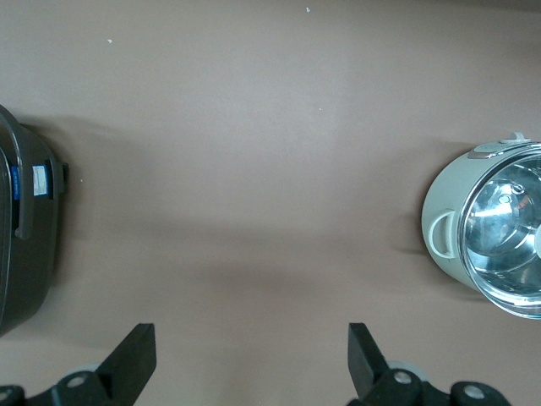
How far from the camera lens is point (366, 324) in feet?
2.040

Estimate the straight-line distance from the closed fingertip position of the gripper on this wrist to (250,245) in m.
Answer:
0.437

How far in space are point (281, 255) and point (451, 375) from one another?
1.362ft

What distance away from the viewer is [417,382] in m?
0.102

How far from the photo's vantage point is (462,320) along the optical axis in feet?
2.045

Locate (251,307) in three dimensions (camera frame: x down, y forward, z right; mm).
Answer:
(189, 615, -41)

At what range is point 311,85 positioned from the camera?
0.563 m

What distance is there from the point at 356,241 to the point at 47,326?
0.602 m

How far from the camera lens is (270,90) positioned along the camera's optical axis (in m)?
0.564

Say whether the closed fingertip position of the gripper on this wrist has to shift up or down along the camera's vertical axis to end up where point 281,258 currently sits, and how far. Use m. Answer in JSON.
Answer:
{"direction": "down", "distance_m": 0.033}

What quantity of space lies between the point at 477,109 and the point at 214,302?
58.7 centimetres

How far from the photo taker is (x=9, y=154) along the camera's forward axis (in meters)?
0.432

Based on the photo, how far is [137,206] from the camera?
58.8 centimetres

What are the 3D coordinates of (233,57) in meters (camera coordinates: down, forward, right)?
(-0.253, 0.555, -0.067)

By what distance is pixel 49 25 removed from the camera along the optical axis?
0.545 metres

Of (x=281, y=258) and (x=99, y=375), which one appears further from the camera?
(x=281, y=258)

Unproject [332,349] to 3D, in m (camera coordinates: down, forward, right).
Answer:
(0.275, 0.629, 0.115)

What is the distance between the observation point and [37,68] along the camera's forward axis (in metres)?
0.554

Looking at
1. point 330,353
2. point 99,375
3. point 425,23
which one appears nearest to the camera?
point 99,375

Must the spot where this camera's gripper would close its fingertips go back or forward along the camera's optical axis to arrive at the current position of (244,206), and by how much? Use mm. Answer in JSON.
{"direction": "forward", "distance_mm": 426}

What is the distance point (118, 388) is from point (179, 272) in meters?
0.505

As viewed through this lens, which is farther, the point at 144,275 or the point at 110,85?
the point at 144,275

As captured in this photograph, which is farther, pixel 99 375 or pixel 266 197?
pixel 266 197

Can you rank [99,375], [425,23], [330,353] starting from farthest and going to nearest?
[330,353]
[425,23]
[99,375]

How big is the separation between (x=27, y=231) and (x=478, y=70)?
0.752 metres

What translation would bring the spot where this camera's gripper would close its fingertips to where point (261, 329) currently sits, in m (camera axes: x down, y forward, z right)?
(0.171, 0.457, -0.012)

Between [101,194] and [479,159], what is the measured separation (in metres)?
0.629
